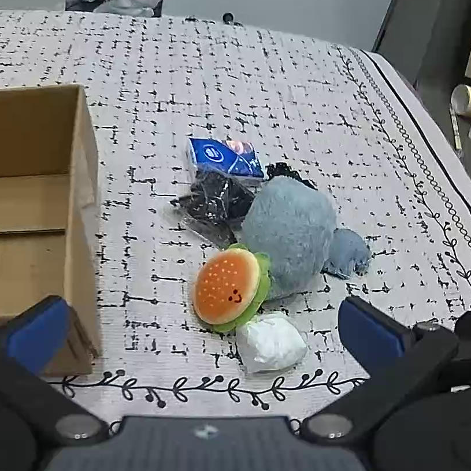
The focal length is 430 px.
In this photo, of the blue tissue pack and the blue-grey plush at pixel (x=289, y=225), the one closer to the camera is the blue-grey plush.
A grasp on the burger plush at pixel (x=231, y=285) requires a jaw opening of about 5 cm.
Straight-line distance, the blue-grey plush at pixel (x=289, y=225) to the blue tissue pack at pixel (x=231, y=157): 14 cm.
